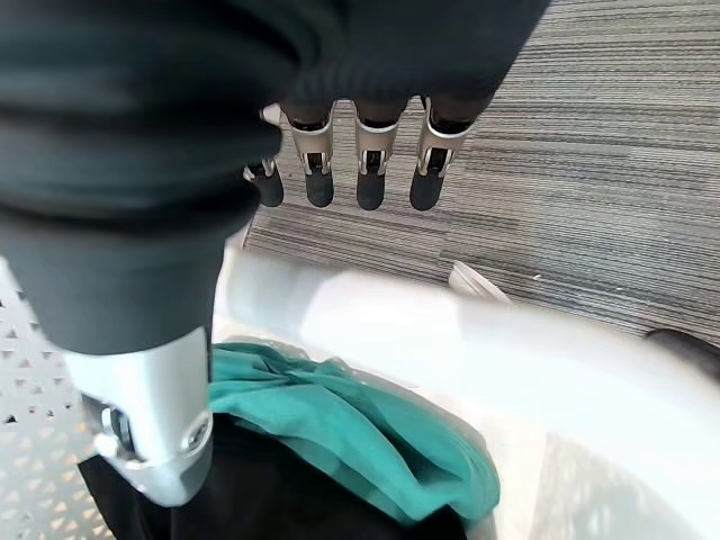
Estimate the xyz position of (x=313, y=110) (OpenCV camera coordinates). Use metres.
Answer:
(-0.010, -0.059, 0.118)

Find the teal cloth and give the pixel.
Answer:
[360, 432]

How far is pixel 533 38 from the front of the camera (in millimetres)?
563

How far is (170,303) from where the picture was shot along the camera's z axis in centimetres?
6.2

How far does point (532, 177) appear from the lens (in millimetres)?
537

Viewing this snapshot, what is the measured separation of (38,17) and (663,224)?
623 mm

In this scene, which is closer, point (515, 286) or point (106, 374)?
point (106, 374)

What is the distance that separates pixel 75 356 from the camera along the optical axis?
0.197 feet

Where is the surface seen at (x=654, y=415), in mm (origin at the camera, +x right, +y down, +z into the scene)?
(56, 23, 63)

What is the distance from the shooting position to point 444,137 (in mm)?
120

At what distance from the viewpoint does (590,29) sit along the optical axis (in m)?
0.522

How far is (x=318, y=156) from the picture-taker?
0.497 feet

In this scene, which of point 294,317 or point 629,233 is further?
point 629,233

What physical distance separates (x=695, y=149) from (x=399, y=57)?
0.610 meters

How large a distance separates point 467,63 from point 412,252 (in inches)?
21.52

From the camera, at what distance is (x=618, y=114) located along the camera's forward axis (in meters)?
0.497

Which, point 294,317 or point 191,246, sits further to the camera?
point 294,317

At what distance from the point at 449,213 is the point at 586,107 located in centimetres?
23.6
